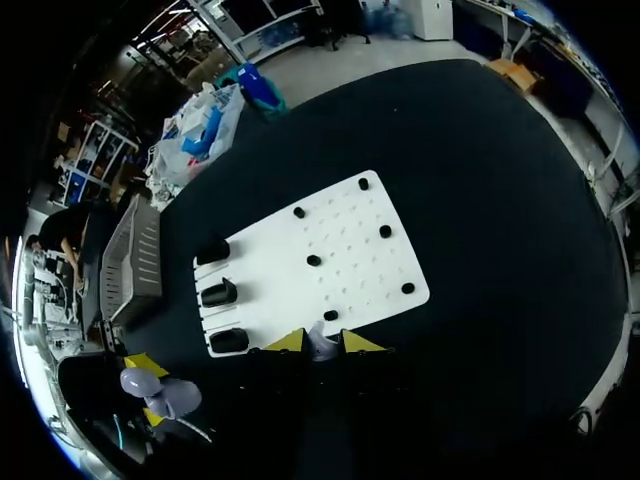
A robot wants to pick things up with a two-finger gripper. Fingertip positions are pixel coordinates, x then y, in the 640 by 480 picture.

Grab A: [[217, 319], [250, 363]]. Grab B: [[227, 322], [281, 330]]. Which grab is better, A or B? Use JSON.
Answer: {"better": "A", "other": "slips"}

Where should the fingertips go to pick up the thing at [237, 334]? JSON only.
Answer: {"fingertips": [[230, 321], [241, 358]]}

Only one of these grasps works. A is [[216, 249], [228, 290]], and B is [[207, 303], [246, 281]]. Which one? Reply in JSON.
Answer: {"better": "B", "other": "finger_hits_object"}

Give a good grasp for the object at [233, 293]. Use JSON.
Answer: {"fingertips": [[228, 269], [240, 315]]}

